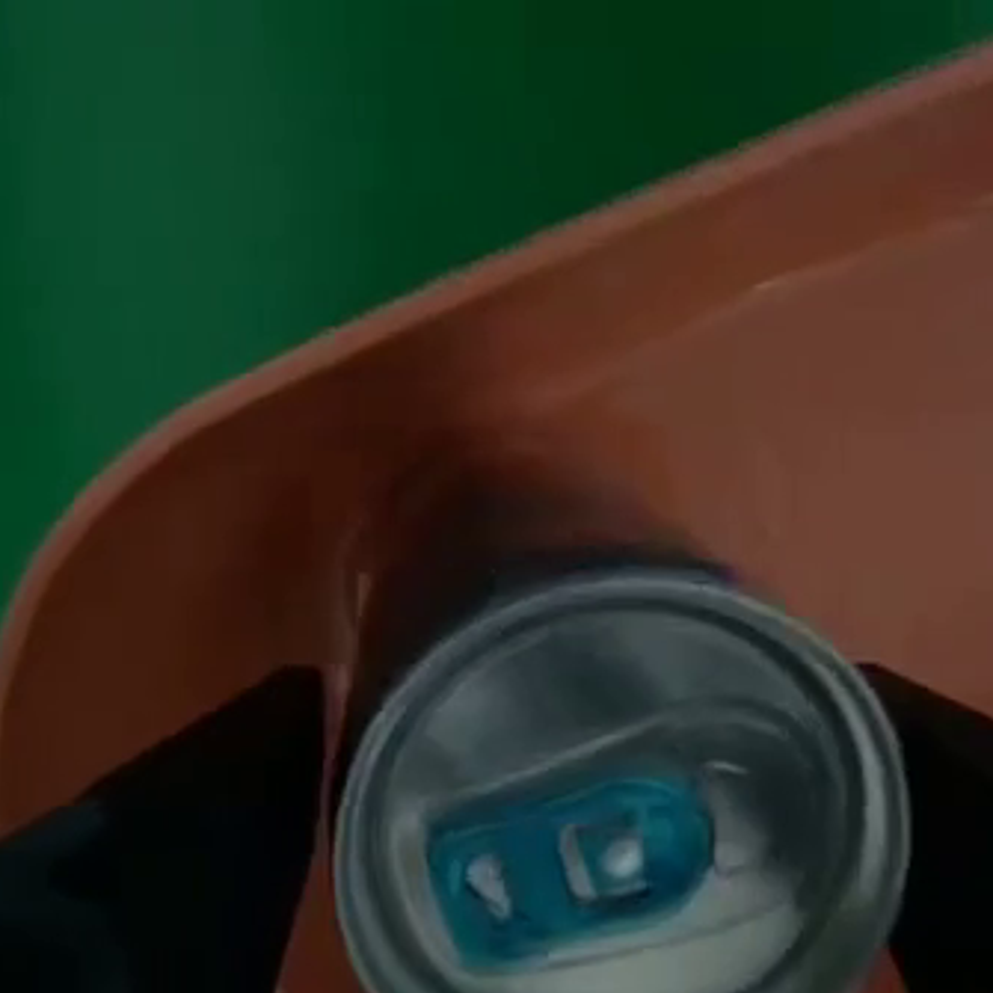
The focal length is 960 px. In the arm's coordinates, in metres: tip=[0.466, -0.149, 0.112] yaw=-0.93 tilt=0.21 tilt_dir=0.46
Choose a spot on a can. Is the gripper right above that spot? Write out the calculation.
Can: pixel (620, 798)
Spot straight below the gripper: (558, 701)
Error right in the image ≈ 0.003 m
Error up in the image ≈ -0.002 m
Image right, in the arm's axes = (cos(yaw), sin(yaw)) = (cos(-0.93), sin(-0.93)) = (0.598, -0.802)
Image up, in the arm's axes = (-sin(yaw), cos(yaw)) = (0.802, 0.598)
Move = error right × image right + error up × image up = 0.003 × (0.598, -0.802) + (-0.002) × (0.802, 0.598) = (0.000, -0.004) m
New position = tip + move = (0.466, -0.149) + (0.000, -0.004) = (0.466, -0.153) m
Distance to move = √(0.000² + (-0.004)²) = 0.004 m
Lined up (within 0.02 m)? 0.004 < 0.02, so yes
